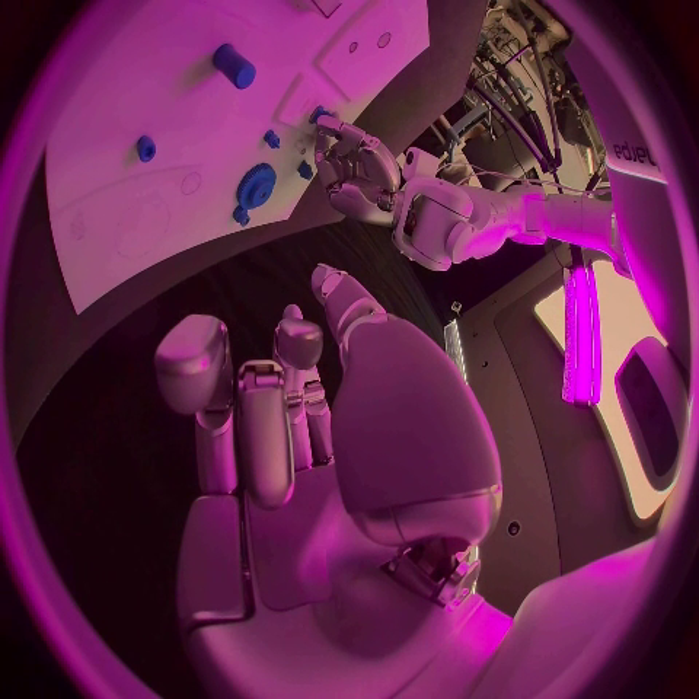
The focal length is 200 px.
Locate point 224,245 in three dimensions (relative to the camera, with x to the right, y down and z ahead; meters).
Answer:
(-0.206, -0.144, 0.287)

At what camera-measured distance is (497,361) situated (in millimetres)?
1594

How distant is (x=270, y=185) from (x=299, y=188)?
0.376 feet

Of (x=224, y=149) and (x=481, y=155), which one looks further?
(x=481, y=155)

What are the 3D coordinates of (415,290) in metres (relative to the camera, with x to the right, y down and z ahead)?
(0.940, -0.612, 2.431)

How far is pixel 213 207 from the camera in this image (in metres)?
0.191

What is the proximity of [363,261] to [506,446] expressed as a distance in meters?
1.620

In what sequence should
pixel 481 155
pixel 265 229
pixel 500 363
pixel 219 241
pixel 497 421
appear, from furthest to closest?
1. pixel 500 363
2. pixel 497 421
3. pixel 481 155
4. pixel 265 229
5. pixel 219 241

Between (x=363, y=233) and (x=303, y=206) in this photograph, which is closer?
(x=303, y=206)

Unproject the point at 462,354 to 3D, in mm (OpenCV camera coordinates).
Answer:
(1403, 54, 2084)

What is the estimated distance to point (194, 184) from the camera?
0.140 meters

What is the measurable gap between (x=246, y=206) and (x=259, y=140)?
0.079 m

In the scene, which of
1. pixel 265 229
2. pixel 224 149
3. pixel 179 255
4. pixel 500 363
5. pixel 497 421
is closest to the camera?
pixel 224 149

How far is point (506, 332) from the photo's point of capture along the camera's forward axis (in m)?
1.704

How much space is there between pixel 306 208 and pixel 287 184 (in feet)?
0.520

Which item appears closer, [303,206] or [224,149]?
[224,149]

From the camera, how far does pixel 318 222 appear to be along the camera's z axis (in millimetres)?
568

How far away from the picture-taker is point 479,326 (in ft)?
6.931

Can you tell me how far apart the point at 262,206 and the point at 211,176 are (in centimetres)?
13.3

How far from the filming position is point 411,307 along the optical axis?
2.102 meters

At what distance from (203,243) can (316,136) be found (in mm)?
210

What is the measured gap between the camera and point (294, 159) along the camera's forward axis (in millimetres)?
241

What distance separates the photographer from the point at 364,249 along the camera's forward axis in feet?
5.412
